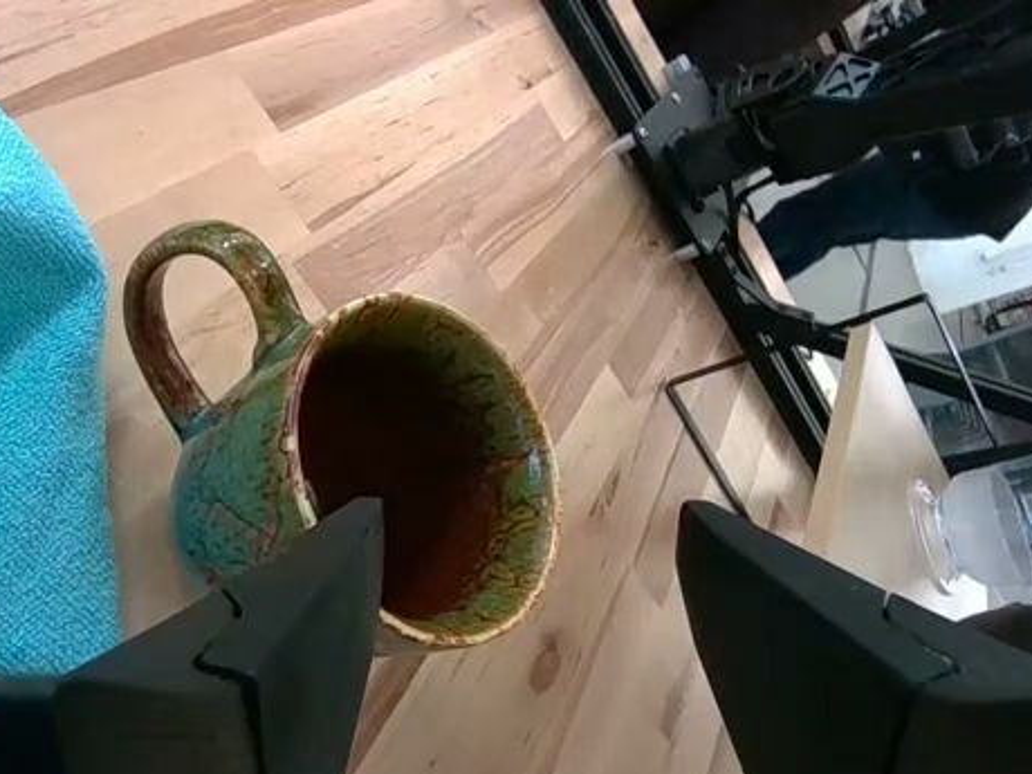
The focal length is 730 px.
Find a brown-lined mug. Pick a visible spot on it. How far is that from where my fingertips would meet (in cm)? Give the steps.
Where the fingertips would meet: at (545, 537), depth ~ 11.0 cm
Brown-lined mug: at (380, 407), depth ~ 25.9 cm
Forward = object depth - fingertip depth = 25.9 - 11.0 = 14.9 cm
Right of the fingertips ~ -4.5 cm
Down from the fingertips ~ -2.0 cm
Total distance = sqrt(forward**2 + right**2 + down**2) = sqrt(14.9**2 + (-4.5)**2 + (-2.0)**2) = 15.7 cm
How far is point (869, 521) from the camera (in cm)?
34.8
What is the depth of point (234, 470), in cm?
19.4
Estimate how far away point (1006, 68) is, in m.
0.420
